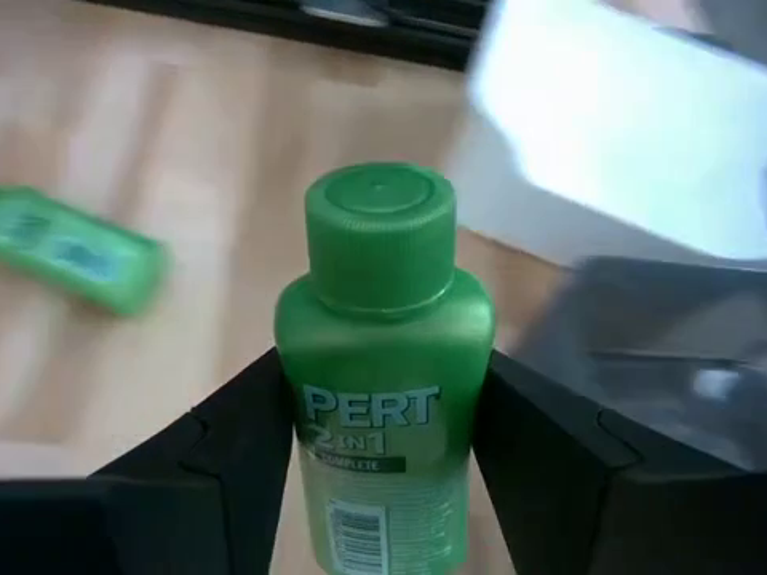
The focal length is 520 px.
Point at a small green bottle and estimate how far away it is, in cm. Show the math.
Location: (385, 313)
Endpoints: (285, 368), (484, 368)
Size in the image = 484 − 285 = 199 px
Real size ≈ 3.3 cm
Depth = focal length × real size ÷ size in the image = 520 × 3.3 ÷ 199 = 8.6 cm
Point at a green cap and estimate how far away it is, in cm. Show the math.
Location: (379, 205)
Endpoints: (307, 237), (454, 237)
Size in the image = 454 − 307 = 147 px
Real size ≈ 2.3 cm
Depth = focal length × real size ÷ size in the image = 520 × 2.3 ÷ 147 = 8.1 cm
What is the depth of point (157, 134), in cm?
30.0
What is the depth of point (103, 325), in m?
0.241
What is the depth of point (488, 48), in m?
0.264
